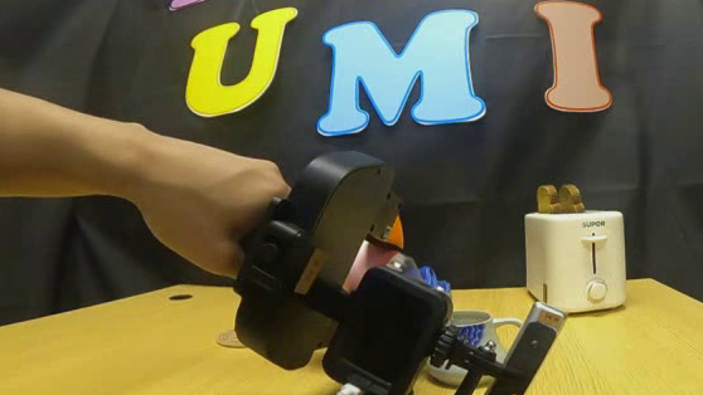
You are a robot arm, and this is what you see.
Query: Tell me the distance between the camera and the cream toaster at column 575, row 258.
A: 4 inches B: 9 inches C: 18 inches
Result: C: 18 inches
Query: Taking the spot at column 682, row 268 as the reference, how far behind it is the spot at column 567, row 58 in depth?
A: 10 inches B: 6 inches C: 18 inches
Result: B: 6 inches
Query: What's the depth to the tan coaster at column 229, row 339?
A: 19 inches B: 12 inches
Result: A: 19 inches
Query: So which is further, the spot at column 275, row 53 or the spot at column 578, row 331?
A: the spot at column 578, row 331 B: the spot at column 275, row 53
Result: B: the spot at column 275, row 53
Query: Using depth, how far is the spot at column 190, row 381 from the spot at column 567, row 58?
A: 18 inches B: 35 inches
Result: B: 35 inches
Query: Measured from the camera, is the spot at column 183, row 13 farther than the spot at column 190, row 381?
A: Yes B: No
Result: A: Yes
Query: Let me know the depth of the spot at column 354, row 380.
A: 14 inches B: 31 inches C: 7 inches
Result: C: 7 inches
